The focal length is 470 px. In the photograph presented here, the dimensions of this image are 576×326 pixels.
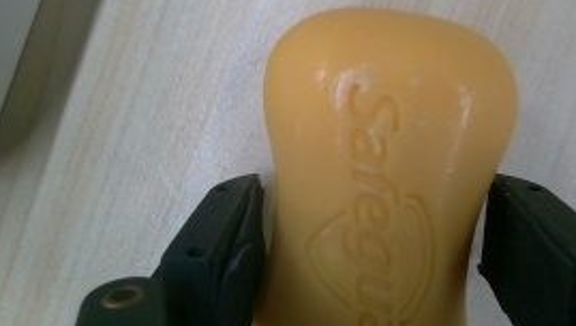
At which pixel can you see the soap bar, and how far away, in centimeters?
(388,213), 7.5 centimeters

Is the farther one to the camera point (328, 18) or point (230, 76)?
point (230, 76)

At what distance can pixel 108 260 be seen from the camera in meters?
0.114

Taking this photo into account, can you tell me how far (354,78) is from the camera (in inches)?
2.96

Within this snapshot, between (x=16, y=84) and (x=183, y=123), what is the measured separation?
0.132ft

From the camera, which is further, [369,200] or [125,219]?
[125,219]

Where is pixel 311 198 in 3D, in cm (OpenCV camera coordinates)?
(0.4, 0.6, 7.8)

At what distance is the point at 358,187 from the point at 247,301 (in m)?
0.027

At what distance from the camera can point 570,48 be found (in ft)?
0.358

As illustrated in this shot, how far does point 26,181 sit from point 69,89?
2.4 centimetres

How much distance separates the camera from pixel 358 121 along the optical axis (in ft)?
0.247

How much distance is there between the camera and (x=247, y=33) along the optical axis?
0.375 feet

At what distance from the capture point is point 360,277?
0.075 meters

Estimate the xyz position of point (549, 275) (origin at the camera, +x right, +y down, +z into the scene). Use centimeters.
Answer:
(4.0, 1.7, 6.7)

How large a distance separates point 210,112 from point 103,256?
43 mm

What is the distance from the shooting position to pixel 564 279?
0.064 meters

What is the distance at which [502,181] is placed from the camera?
89mm
